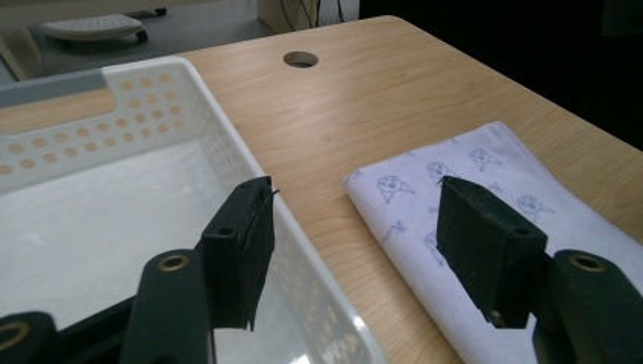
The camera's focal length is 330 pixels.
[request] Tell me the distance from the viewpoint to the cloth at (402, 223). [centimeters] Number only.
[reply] 24.2
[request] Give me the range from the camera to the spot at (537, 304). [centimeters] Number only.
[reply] 6.9
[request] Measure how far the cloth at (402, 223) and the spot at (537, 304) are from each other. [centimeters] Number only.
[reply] 17.3
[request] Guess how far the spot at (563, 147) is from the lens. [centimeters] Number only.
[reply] 36.9
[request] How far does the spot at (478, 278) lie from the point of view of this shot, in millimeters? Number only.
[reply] 81
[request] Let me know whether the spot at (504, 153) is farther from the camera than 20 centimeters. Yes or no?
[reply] yes
